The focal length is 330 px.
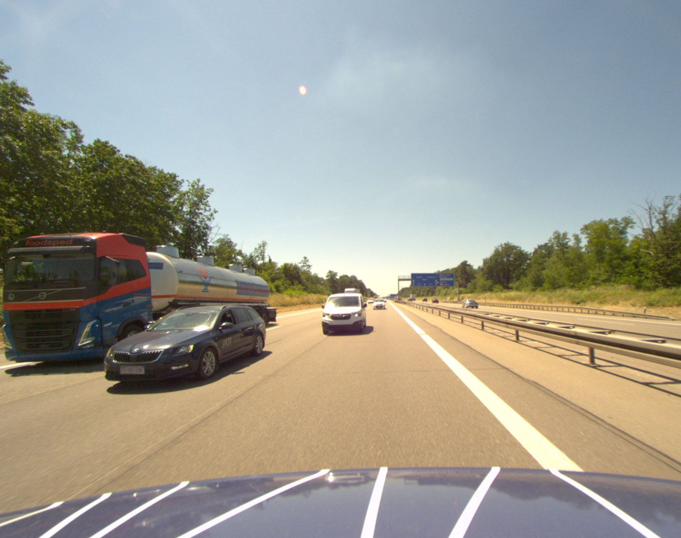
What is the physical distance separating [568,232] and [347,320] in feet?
226

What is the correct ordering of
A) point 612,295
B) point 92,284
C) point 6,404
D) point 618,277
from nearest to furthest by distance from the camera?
point 6,404, point 92,284, point 612,295, point 618,277

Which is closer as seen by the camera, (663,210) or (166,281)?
(166,281)

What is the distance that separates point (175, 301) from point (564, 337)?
41.8 ft

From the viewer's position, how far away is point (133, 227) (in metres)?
35.0

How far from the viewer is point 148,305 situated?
1130 centimetres

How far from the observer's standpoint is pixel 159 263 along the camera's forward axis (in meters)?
13.2

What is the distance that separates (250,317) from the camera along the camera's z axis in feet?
31.5

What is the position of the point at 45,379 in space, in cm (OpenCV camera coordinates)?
(-677, 265, 850)

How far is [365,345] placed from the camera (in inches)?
447

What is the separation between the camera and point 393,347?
10.5 metres

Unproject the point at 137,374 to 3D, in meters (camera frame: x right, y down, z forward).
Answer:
(-3.56, 1.93, 6.31)

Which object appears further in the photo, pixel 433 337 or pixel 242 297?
pixel 242 297

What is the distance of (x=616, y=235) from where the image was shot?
177 feet

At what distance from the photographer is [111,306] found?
9.89 meters

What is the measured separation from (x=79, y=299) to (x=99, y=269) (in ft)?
2.93

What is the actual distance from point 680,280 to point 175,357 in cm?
6560

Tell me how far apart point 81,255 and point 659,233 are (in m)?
68.0

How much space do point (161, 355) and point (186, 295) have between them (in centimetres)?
761

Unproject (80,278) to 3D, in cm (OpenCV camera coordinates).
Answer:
(-801, 42, 1166)

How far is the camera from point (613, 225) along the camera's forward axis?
188 ft

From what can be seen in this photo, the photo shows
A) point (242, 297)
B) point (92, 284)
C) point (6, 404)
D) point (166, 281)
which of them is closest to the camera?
point (6, 404)

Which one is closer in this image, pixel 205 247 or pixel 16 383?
pixel 16 383
